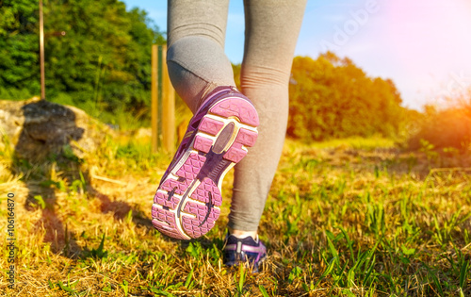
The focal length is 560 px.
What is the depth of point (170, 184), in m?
0.881
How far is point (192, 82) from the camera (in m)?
0.891
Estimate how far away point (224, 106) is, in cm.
85.6
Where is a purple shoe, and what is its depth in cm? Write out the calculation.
Pixel: (204, 164)
Opposite edges: (170, 236), (238, 92)
Size in pixels = √((238 - 170)² + (236 - 92)²) = 159 px
Actual size ≈ 25.0 cm
Depth = focal length × actual size / size in pixels = 560 × 25.0 / 159 = 88.1 cm
